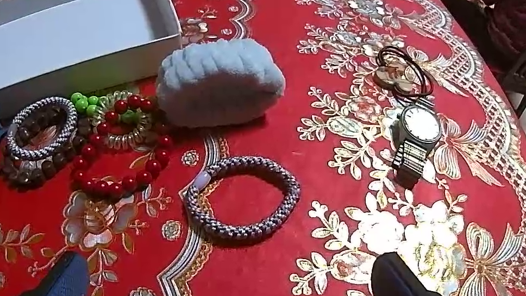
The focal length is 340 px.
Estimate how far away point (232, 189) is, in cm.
19.9
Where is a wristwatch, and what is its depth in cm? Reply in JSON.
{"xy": [417, 130], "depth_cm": 21.3}
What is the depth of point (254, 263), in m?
0.170
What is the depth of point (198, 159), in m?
0.212
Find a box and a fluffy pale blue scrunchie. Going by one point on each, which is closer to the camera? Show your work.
Box: at (96, 30), depth ≈ 31.2 cm
Fluffy pale blue scrunchie: at (223, 81), depth ≈ 19.8 cm
Comparison: 19.8 < 31.2
Closer: fluffy pale blue scrunchie
